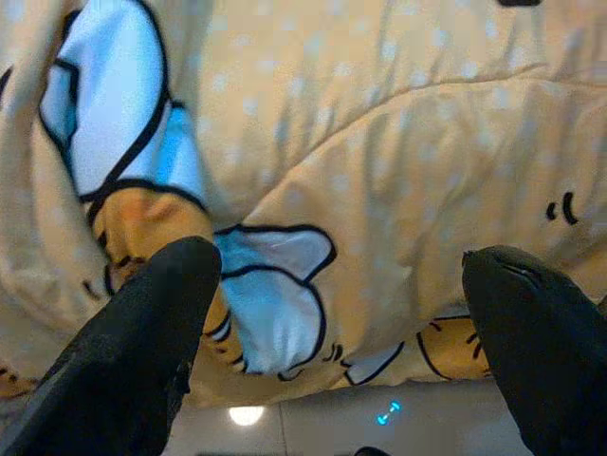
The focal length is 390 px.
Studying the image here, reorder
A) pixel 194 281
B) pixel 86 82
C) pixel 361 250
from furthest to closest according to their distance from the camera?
pixel 361 250 → pixel 86 82 → pixel 194 281

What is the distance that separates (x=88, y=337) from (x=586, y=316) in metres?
0.084

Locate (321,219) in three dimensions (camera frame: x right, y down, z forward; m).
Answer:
(0.011, -0.007, 0.262)

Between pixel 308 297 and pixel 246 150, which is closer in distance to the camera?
pixel 246 150

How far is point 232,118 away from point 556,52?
0.197m

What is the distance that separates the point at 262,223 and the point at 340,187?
2.27 inches

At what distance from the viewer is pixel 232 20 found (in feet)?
0.821

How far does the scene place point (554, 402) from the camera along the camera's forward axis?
0.222 ft

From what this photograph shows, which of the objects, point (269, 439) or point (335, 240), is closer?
point (335, 240)

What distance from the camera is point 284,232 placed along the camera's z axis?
267 mm

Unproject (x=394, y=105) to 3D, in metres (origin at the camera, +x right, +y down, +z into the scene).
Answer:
(0.054, -0.075, 0.234)

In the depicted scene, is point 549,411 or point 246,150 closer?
point 549,411

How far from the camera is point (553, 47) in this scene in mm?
226

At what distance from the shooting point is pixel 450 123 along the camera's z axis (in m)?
0.235

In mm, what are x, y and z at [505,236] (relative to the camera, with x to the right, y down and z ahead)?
(142, 4, 274)

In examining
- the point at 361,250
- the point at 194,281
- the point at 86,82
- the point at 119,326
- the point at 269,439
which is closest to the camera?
the point at 119,326

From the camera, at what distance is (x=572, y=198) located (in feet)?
0.831

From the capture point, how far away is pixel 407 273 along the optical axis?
0.302 m

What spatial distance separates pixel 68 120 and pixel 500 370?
25.1cm

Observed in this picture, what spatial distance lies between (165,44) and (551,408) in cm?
24.7

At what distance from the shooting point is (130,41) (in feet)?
0.725

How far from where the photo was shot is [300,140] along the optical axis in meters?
0.241

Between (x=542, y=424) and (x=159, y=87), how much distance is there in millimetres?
229
